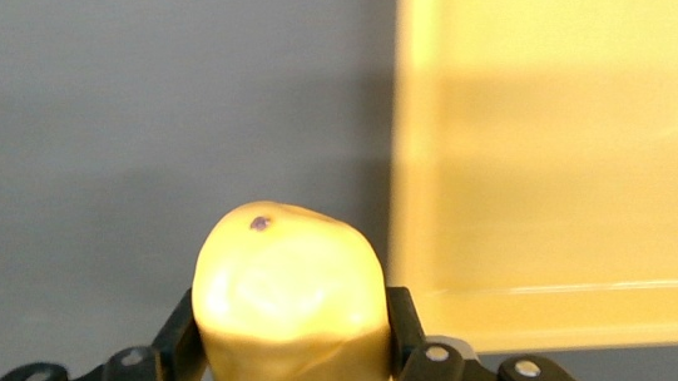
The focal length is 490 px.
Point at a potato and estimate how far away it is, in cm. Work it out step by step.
Position in the image: (288, 306)
Endpoints: (196, 322), (389, 322)
Size in the image = 389 - 196 = 193 px
True size ≈ 5.4 cm
Depth = focal length × true size / size in the image = 490 × 5.4 / 193 = 13.7 cm
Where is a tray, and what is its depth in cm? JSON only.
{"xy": [565, 93], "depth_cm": 27.3}
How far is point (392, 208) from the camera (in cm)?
29.2
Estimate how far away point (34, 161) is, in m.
0.274
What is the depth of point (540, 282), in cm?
31.0
